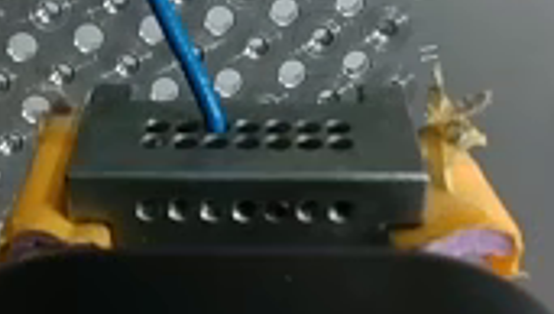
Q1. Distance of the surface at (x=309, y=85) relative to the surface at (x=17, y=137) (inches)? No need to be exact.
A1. Approximately 4 inches.

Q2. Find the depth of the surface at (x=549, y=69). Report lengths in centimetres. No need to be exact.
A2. The surface at (x=549, y=69) sits about 33 centimetres away.

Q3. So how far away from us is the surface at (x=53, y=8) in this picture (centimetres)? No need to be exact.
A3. I'd estimate 30 centimetres.

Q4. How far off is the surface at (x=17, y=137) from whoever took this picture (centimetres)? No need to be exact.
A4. Maybe 31 centimetres.

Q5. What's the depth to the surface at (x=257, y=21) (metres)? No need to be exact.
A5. Roughly 0.32 metres from the viewpoint.

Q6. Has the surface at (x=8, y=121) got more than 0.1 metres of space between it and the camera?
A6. Yep

